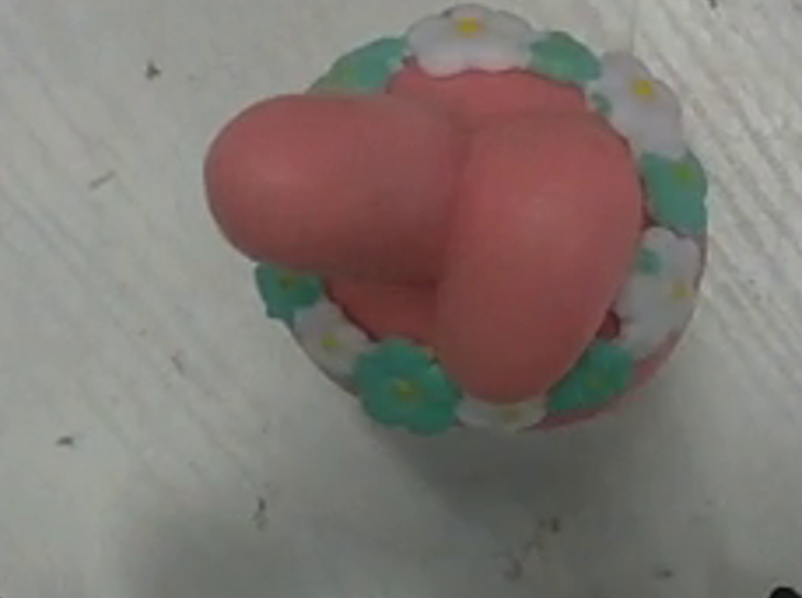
| object width the figurine located at (474, 211) | 0.040 m |
